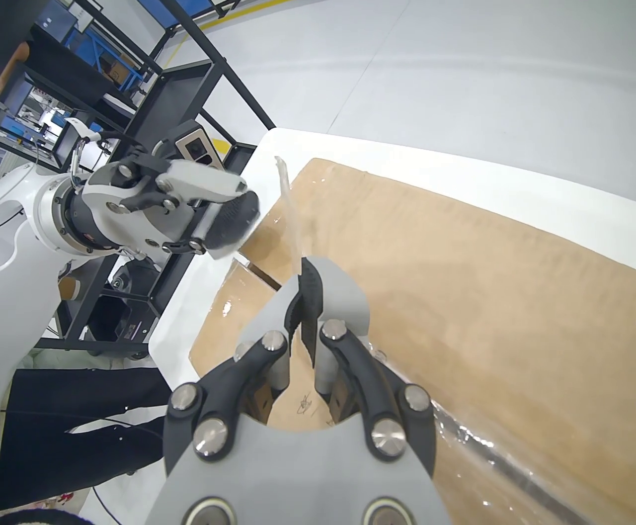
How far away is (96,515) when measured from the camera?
1.28 meters

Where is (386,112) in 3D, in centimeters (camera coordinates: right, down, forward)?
(37.9, -74.8, 115.1)

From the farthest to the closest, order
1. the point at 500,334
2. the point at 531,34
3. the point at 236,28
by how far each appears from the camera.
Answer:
the point at 236,28, the point at 531,34, the point at 500,334

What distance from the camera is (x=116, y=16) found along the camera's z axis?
217.7 cm

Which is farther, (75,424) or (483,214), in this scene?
(75,424)

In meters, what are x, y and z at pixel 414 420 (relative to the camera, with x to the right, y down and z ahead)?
(0.027, 0.041, 0.062)

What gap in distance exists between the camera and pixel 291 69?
159.0 cm

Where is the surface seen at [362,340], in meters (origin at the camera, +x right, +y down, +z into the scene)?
(0.019, 0.029, 0.090)

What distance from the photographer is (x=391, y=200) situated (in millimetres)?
187

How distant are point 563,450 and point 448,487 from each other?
0.06 metres

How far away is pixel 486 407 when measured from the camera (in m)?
0.12

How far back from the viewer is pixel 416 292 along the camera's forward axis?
159mm

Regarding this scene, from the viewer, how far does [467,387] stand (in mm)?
131

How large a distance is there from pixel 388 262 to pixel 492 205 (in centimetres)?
21.6

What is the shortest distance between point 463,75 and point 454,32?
321 mm

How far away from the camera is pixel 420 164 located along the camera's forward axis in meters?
0.35

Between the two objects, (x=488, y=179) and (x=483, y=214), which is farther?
(x=488, y=179)

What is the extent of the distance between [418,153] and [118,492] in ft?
6.86

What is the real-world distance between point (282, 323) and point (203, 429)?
4.0 cm

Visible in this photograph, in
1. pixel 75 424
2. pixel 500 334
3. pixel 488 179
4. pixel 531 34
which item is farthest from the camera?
pixel 531 34

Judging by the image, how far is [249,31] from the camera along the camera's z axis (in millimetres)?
2028

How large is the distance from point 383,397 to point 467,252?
12.6 cm

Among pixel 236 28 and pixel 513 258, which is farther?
pixel 236 28
